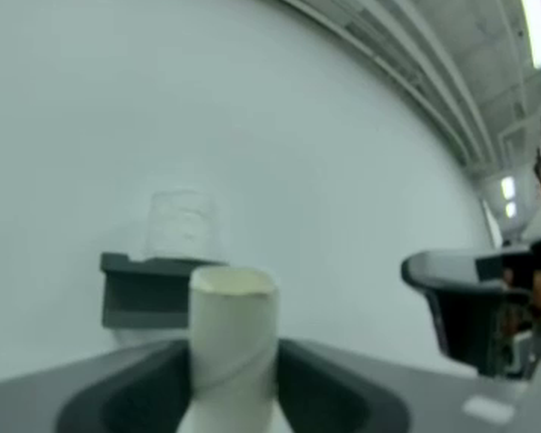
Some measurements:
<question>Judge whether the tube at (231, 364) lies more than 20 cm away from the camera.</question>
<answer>no</answer>
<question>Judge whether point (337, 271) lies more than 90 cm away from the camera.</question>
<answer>no</answer>
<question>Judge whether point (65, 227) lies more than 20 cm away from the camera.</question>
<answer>yes</answer>
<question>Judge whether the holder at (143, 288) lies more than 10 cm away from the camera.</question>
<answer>yes</answer>
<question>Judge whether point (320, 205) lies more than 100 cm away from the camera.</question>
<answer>no</answer>
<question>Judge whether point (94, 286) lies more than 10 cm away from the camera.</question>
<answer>yes</answer>
